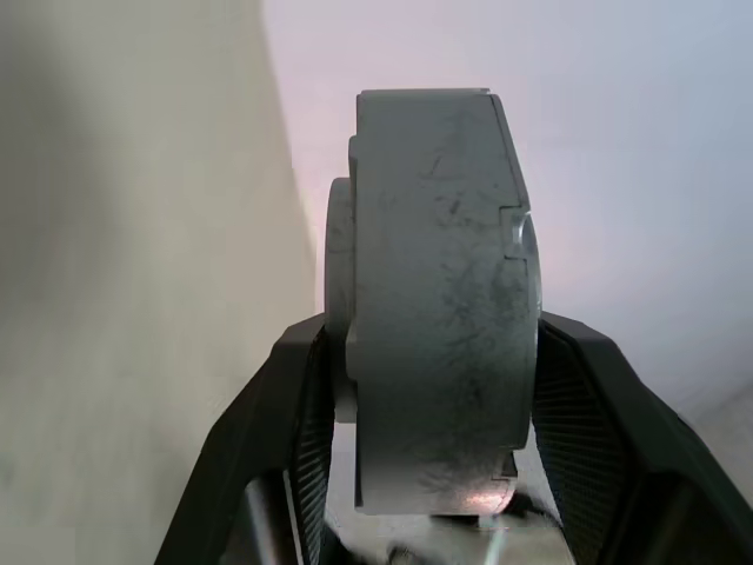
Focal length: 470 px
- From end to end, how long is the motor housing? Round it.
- about 9 centimetres
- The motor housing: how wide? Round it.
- about 3 centimetres
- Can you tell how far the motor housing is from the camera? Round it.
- about 8 centimetres
